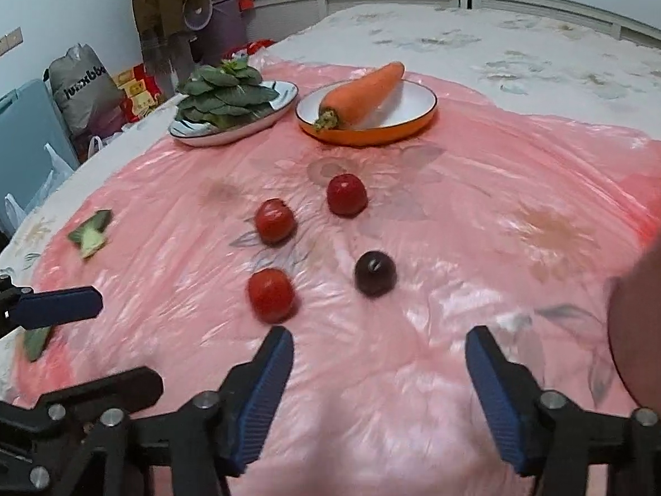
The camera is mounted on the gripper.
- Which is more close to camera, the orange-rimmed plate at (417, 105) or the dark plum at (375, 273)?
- Should be the dark plum.
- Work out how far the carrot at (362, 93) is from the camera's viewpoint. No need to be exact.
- Around 36 cm.
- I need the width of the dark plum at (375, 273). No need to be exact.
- Looks like 3 cm.
